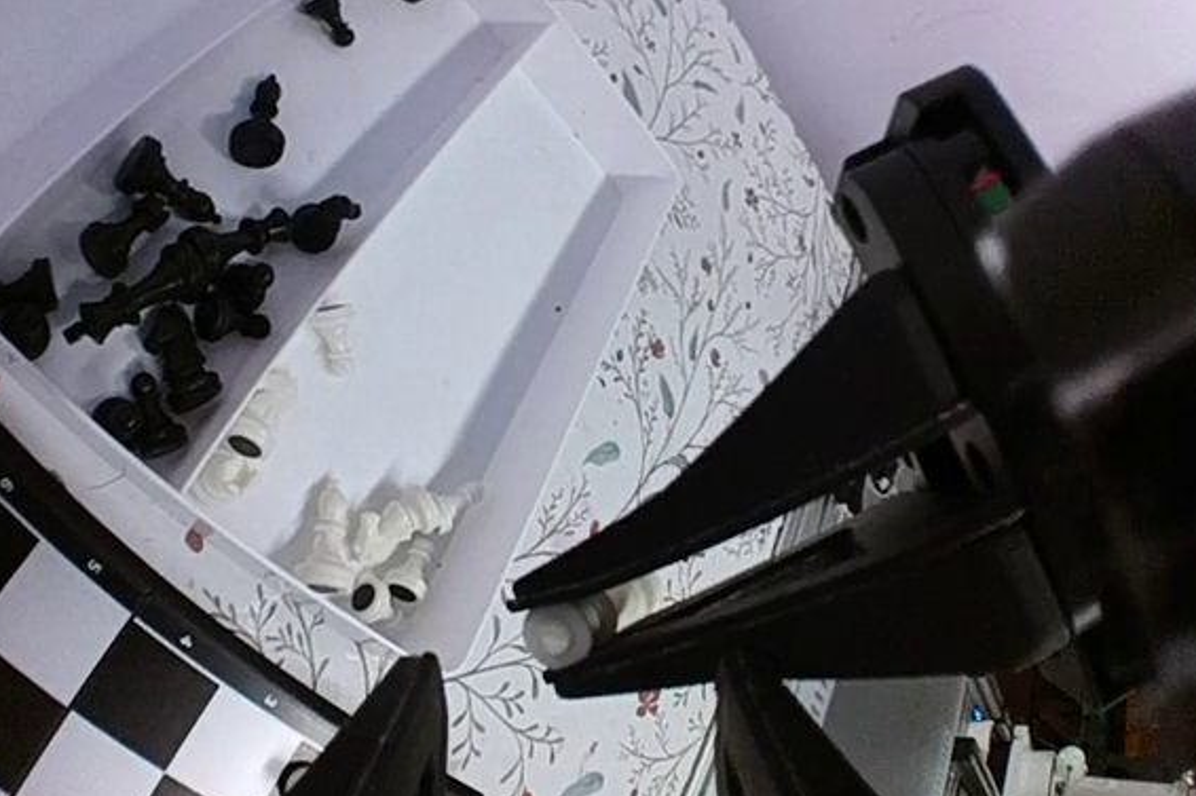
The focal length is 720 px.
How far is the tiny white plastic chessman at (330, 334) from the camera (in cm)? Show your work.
Real size ≈ 2.3 cm
Edges: (329, 372), (332, 304)
Apparent size = √((332 - 329)² + (372 - 304)²) = 68 px
Depth = focal length · real size / apparent size = 720 · 2.3 / 68 = 24.4 cm
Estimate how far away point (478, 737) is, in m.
0.24
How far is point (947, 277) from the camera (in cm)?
8.4
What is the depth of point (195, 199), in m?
0.20
